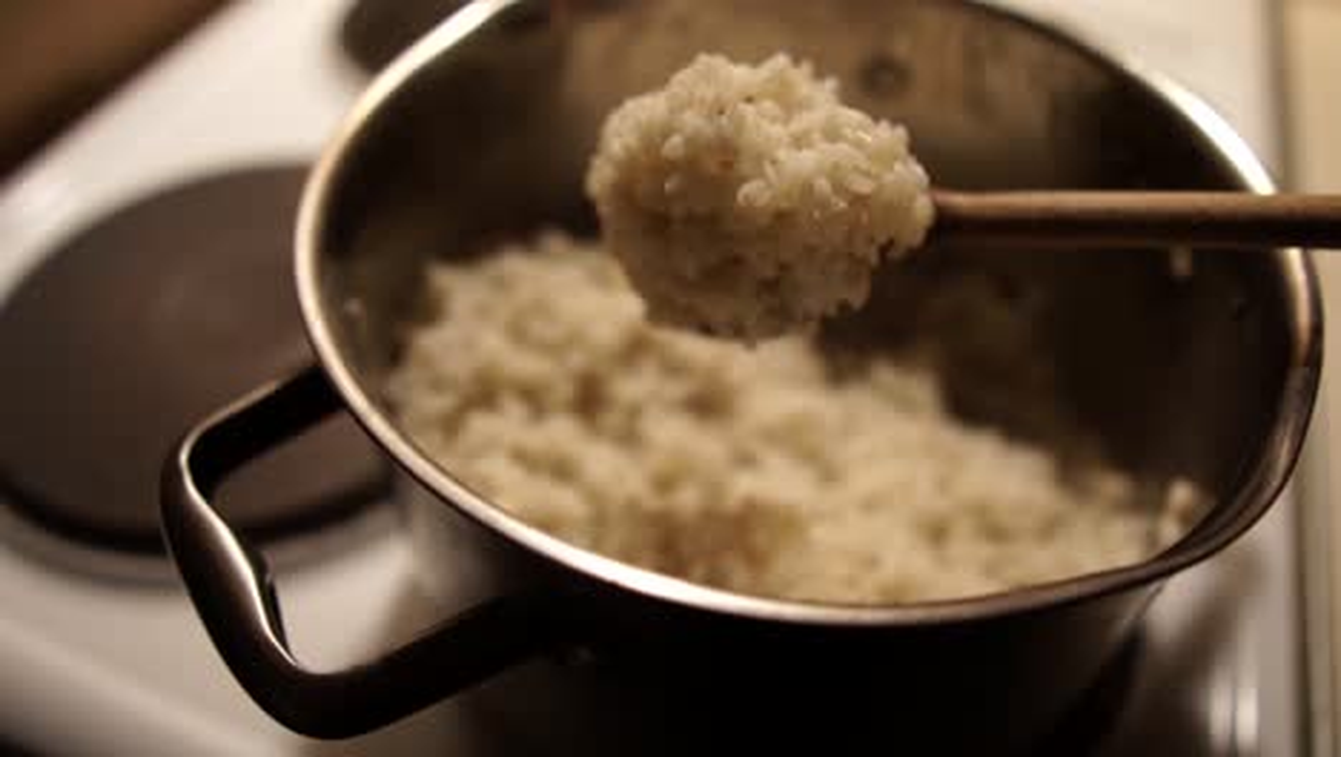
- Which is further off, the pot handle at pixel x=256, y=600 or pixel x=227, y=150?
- Pixel x=227, y=150 is further.
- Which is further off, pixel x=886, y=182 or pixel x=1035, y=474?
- Pixel x=1035, y=474 is further.
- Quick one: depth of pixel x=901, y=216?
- I'd say 39.4 centimetres.
